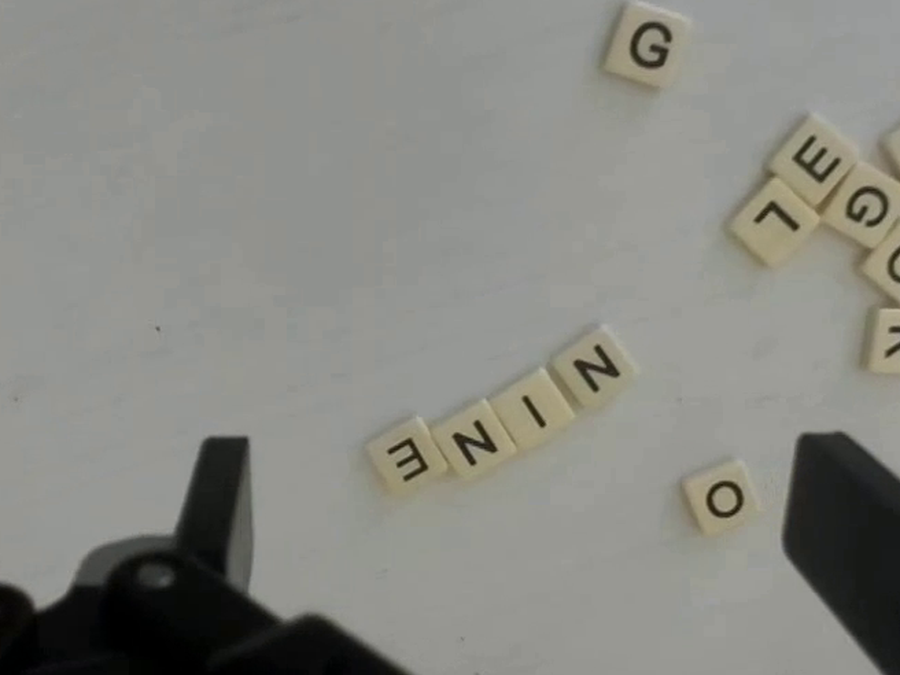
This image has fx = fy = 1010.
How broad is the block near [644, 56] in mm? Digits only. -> 20
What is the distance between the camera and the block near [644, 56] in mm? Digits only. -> 264
